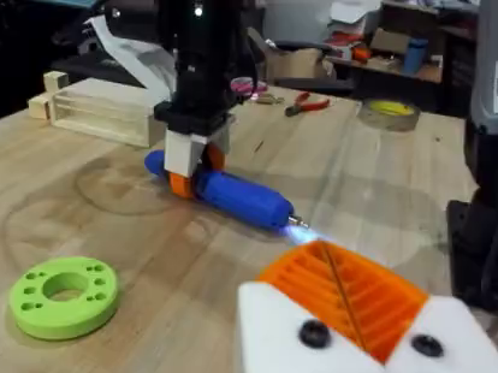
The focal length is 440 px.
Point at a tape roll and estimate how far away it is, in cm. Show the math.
Location: (387, 114)
Edges: (361, 108), (416, 121)
Apparent span = √((416 − 361)² + (121 − 108)²) = 57 px
Real span ≈ 10.0 cm
Distance = focal length × real span / apparent span = 440 × 10.0 / 57 = 77.2 cm
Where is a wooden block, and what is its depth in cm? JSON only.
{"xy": [54, 78], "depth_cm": 75.7}
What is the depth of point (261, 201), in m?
0.485
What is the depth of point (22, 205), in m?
0.516
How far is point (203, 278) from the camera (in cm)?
42.5
